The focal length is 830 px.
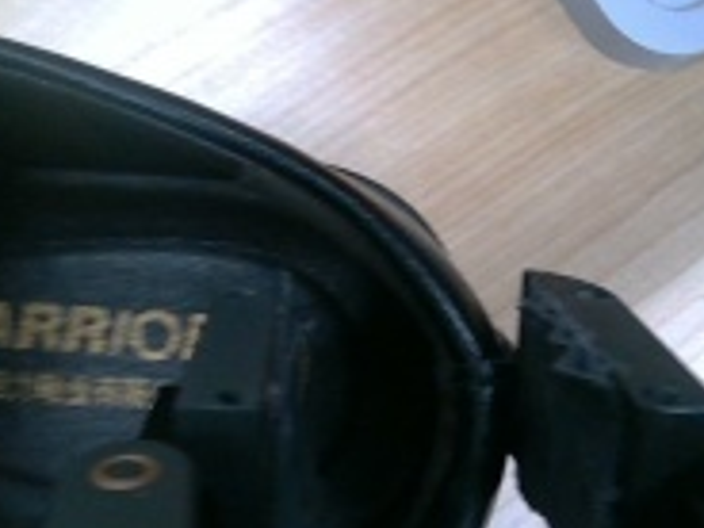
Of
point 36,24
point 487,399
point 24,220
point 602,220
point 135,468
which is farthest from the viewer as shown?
point 602,220

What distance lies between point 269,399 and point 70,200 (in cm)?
8.6

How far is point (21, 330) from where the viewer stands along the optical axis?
0.523 feet

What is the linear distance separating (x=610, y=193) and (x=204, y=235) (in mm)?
97

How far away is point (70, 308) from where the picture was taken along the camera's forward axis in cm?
15.9

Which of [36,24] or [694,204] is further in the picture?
[694,204]

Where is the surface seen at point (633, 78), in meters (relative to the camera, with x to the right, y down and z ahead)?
(0.064, -0.042, 0.196)

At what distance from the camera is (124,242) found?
0.16 m

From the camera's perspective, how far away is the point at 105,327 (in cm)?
16.0

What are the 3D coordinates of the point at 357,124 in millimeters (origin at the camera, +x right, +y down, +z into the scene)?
(1, -30, 186)

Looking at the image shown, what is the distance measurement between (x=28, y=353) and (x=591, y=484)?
11.6cm

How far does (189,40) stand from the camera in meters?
0.18

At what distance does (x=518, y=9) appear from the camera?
19.1 centimetres

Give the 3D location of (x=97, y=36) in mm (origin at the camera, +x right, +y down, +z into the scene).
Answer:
(-54, -48, 176)

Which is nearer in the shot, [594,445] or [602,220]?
[594,445]

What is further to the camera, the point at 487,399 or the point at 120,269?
the point at 120,269

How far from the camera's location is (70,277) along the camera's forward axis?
159 mm

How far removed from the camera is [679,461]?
0.08m

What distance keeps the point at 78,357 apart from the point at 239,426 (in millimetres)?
94

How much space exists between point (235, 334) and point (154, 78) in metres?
0.10

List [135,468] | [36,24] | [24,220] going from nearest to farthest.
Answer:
[135,468], [24,220], [36,24]

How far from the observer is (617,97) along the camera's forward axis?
195 millimetres

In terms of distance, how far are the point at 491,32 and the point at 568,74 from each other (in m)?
0.02
